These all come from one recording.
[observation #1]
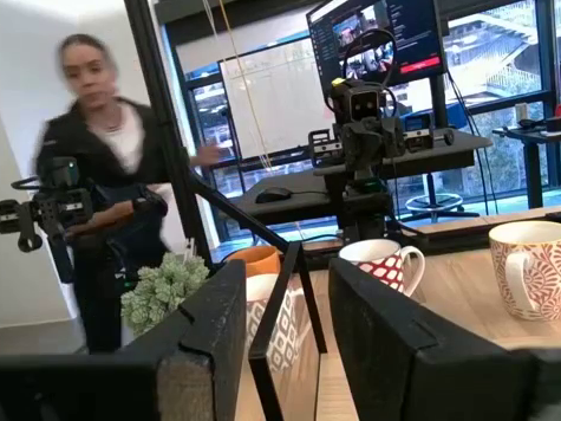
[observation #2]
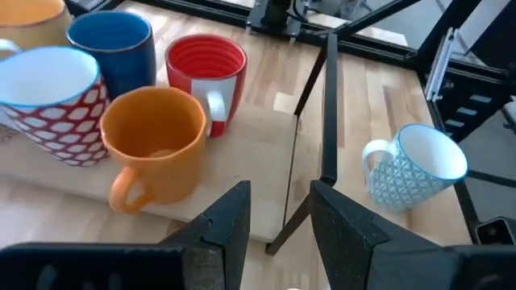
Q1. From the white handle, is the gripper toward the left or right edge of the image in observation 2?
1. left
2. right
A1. 1

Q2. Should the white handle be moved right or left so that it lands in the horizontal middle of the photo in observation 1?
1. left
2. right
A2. 1

